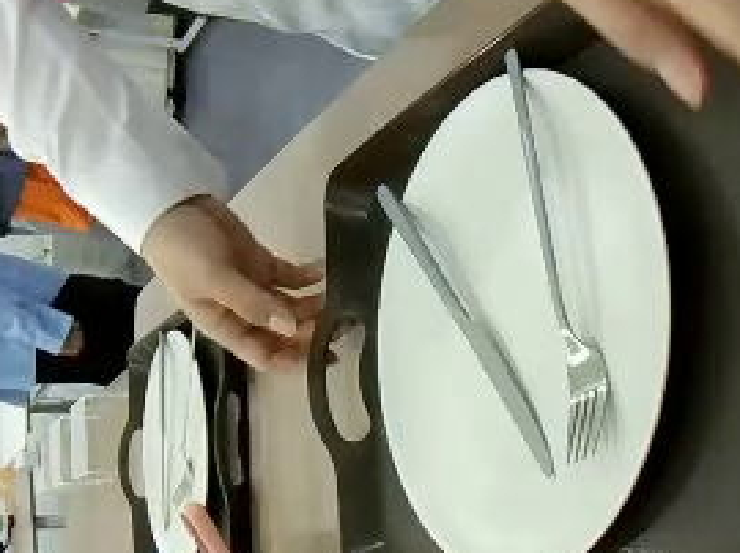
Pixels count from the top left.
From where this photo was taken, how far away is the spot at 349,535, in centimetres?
65.2 cm
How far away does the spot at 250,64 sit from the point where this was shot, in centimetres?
355.7 cm
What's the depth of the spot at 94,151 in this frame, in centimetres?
66.2 cm
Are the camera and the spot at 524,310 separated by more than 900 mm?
no
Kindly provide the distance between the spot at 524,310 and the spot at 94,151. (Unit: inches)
12.9 in
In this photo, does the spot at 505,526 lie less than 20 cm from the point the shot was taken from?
no
